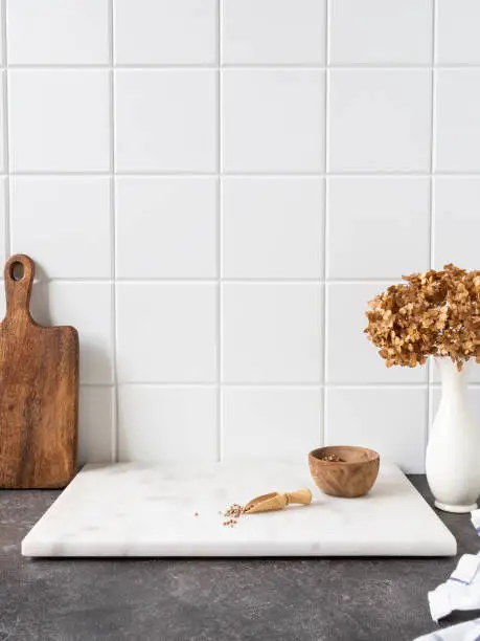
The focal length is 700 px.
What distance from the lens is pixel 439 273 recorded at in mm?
1018

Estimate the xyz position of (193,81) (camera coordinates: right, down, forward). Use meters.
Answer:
(-0.08, -0.41, 1.20)

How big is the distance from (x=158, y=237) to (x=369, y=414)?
0.48m

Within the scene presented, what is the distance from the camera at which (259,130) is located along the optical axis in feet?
3.93

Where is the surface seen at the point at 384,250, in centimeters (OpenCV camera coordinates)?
(25, -12, 121)

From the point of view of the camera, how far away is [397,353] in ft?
3.29

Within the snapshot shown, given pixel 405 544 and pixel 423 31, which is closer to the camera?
pixel 405 544

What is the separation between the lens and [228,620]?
74cm

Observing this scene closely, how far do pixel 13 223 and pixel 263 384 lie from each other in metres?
0.52

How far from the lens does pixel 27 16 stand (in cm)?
119

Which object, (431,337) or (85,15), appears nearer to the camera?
(431,337)

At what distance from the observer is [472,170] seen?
1.20 m

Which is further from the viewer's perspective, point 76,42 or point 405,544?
point 76,42

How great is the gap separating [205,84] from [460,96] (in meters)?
0.44

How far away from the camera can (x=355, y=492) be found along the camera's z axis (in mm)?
1038

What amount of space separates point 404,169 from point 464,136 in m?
0.12

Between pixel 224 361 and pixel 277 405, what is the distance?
12 cm

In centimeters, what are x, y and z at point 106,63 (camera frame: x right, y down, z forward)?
(-23, -44, 120)

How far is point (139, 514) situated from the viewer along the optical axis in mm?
996

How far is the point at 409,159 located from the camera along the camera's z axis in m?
1.20

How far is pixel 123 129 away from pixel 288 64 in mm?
301
